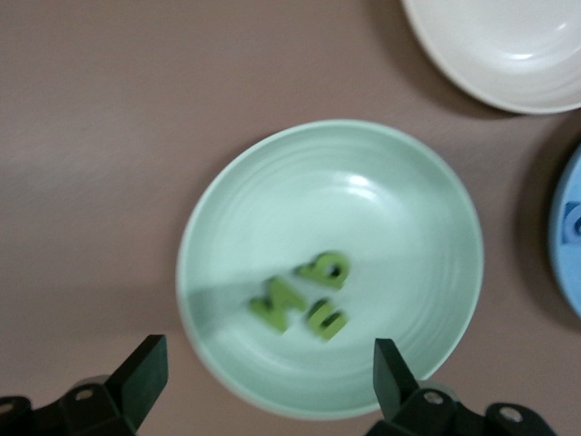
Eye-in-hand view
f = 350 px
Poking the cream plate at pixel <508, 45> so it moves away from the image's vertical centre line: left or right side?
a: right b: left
b
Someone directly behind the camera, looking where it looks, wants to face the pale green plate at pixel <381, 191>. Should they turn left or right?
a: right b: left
a
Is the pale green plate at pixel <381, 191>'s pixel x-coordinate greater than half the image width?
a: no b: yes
b
